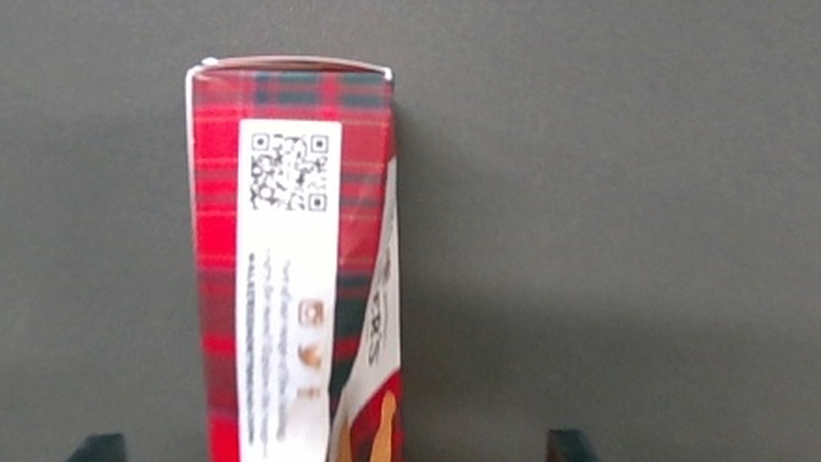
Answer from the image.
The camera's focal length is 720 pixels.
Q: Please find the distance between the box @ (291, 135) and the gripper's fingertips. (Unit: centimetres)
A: 7cm
